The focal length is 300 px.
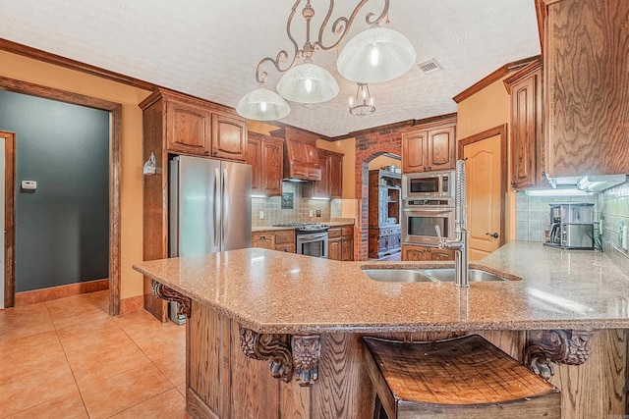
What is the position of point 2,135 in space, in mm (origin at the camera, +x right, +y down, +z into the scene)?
(-3505, -828, 3400)

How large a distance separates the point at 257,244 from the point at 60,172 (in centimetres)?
270

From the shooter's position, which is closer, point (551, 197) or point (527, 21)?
point (527, 21)

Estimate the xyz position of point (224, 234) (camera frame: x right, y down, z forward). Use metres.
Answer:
(-1.01, 0.28, 3.40)

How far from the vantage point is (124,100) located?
327 centimetres

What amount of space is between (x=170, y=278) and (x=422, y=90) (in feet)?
10.8

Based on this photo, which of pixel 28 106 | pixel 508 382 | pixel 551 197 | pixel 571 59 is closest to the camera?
pixel 508 382

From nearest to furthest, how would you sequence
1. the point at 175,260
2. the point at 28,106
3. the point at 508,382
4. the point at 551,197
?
the point at 508,382 < the point at 175,260 < the point at 551,197 < the point at 28,106

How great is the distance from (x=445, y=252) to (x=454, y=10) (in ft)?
8.87

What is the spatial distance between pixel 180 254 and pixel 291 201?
258 cm

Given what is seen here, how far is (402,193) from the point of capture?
4367 millimetres

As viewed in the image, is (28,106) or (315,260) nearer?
(315,260)

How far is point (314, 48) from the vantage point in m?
1.49

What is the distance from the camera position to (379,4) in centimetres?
199

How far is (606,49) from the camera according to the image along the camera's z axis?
107cm

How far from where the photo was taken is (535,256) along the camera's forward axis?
2025mm

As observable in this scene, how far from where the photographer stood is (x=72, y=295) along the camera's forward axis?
3.94 metres

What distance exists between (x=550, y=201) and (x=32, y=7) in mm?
4281

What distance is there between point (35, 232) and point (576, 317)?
506cm

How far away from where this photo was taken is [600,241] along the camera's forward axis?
232 cm

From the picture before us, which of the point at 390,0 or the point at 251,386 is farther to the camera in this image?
the point at 390,0

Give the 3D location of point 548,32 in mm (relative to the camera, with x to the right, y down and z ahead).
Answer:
(887, -669, 1146)

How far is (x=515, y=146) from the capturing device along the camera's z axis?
2.47 meters
